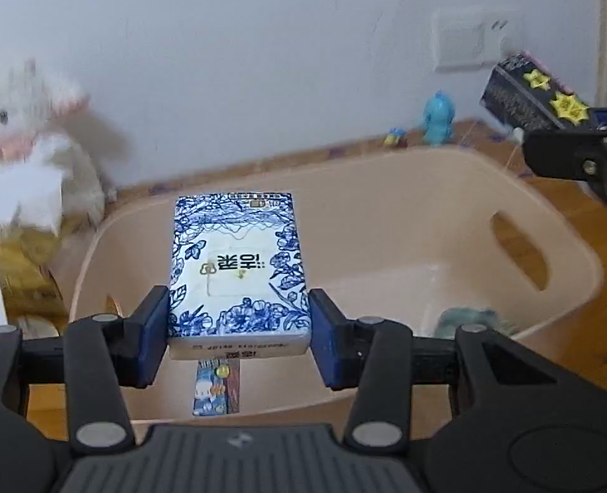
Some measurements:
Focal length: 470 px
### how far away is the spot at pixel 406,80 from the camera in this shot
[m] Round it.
0.65 m.

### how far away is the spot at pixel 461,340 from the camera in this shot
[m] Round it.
0.10 m.

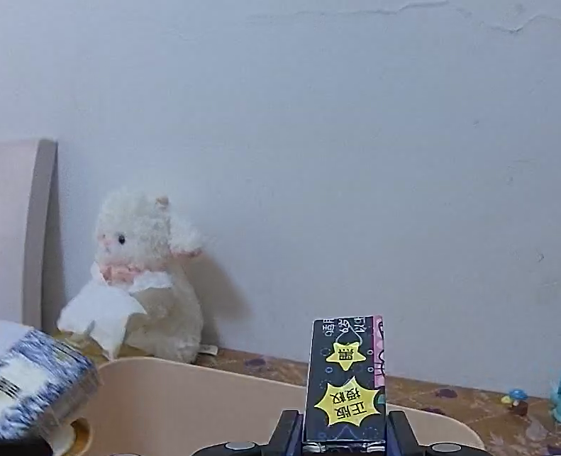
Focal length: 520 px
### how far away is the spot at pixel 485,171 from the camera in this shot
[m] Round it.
0.57 m.

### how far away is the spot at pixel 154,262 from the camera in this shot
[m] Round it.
0.63 m.

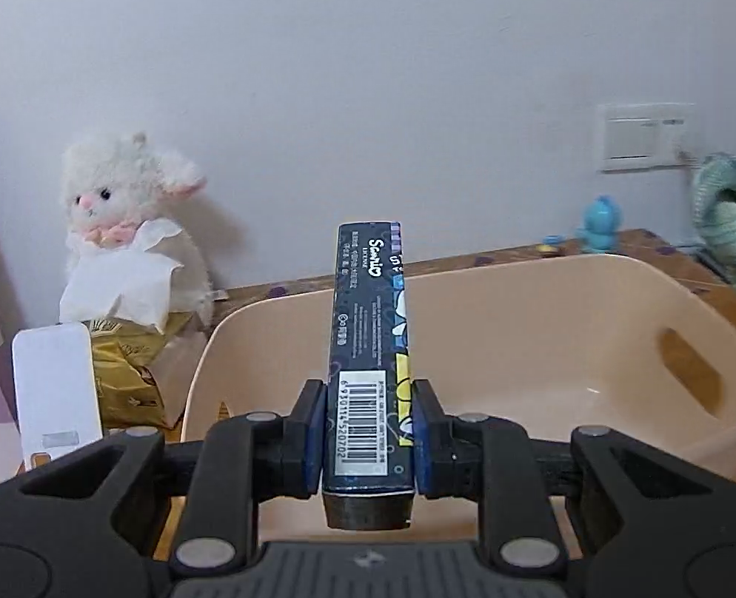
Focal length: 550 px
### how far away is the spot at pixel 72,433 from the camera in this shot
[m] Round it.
0.33 m.

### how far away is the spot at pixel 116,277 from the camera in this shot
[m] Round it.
0.45 m.

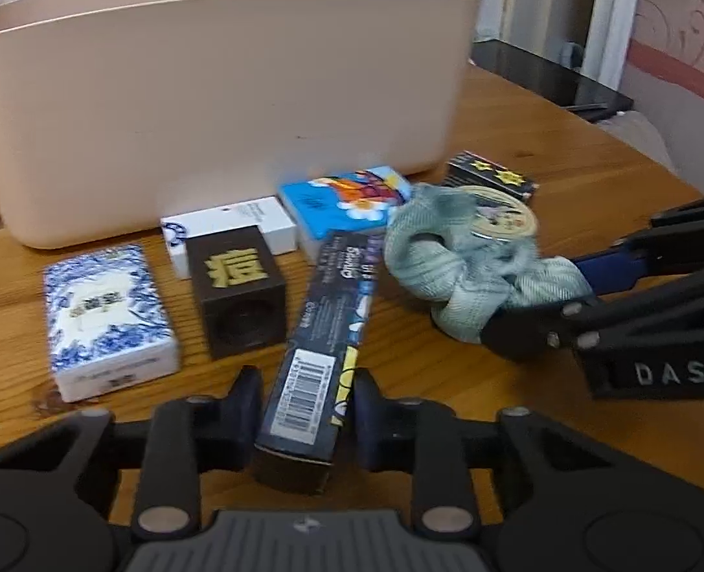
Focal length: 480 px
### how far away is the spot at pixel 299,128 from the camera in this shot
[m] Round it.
0.22 m.

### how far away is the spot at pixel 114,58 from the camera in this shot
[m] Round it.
0.16 m.

